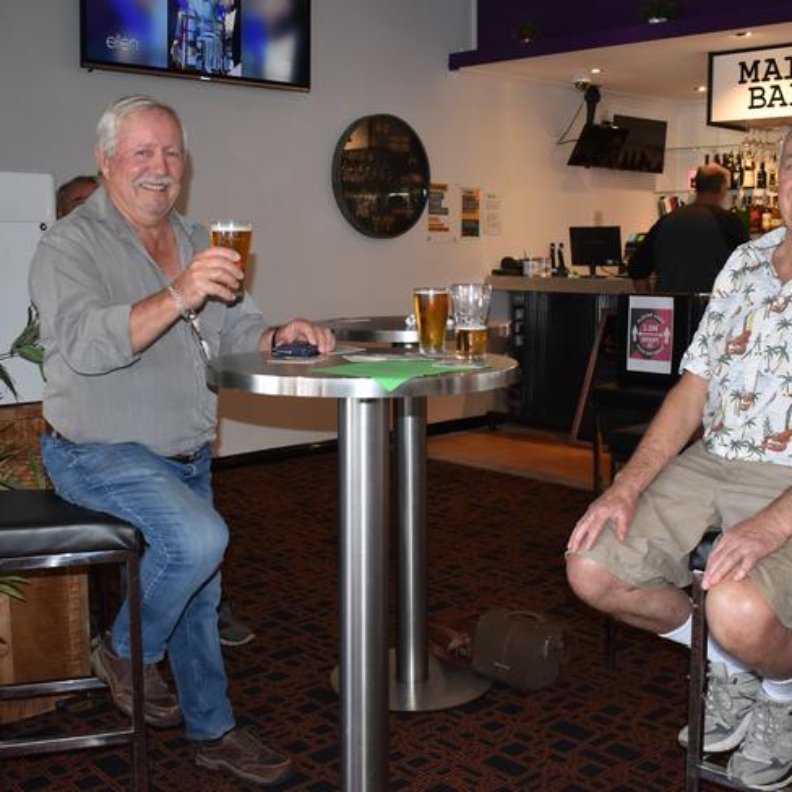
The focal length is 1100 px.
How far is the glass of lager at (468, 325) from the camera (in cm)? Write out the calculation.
Edges: (471, 283), (471, 359)
Physical size: about 16.2 cm
Size in the image = 359 - 283 = 76 px
Depth = focal length * physical size / size in the image = 1100 * 16.2 / 76 = 234.5 cm
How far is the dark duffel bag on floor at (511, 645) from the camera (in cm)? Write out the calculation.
Edges: (469, 649), (564, 649)
Physical size: about 26.0 cm
Size in the image = 564 - 469 = 95 px
Depth = focal length * physical size / size in the image = 1100 * 26.0 / 95 = 301.1 cm
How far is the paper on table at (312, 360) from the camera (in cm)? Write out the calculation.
Edges: (267, 359), (364, 353)
Physical size: about 20.4 cm
Size in the image = sqrt((364 - 267)^2 + (359 - 353)^2) = 97 px
Depth = focal length * physical size / size in the image = 1100 * 20.4 / 97 = 231.3 cm
